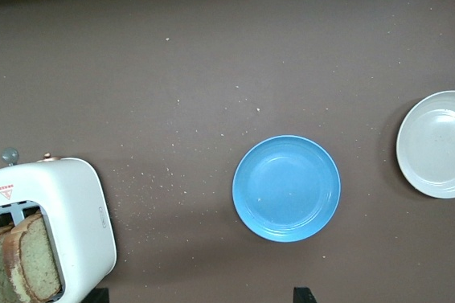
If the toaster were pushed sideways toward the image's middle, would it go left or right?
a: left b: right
b
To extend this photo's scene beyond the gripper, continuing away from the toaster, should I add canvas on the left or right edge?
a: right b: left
a
